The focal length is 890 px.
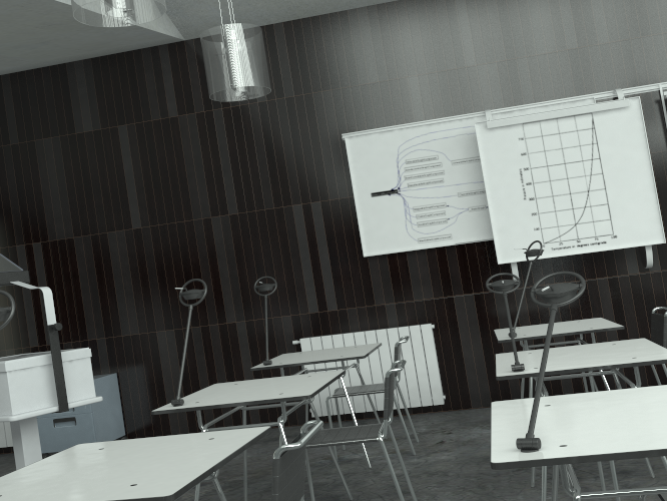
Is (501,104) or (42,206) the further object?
(42,206)

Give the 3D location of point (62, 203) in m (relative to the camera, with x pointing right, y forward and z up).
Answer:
(-2.31, 7.50, 0.40)

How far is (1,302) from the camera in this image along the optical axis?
7.58 metres

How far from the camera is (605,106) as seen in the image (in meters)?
6.51

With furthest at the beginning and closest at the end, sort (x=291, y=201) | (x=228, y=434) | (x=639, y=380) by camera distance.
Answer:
(x=291, y=201) > (x=639, y=380) > (x=228, y=434)

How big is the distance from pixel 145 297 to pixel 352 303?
68.3 inches

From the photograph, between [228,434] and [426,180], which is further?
[426,180]

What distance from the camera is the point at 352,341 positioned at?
6966 mm

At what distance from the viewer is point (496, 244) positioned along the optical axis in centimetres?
664

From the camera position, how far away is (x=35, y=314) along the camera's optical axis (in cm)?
753

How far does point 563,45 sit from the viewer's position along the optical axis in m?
6.84

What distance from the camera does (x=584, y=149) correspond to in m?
6.55

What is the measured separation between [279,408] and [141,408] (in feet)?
3.88

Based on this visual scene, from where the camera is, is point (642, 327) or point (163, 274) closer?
point (642, 327)

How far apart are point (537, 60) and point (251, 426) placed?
4.22m

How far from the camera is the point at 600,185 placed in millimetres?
6520

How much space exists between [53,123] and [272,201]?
206 centimetres

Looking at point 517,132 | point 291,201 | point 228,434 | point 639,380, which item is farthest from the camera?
point 291,201

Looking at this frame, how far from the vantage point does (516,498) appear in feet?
13.6

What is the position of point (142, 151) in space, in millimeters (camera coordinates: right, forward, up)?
(-1597, 7390, 825)

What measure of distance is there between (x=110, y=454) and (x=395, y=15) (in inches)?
202

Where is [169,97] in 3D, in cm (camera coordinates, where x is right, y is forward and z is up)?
(-137, 737, 127)

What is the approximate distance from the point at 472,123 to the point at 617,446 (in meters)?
5.11
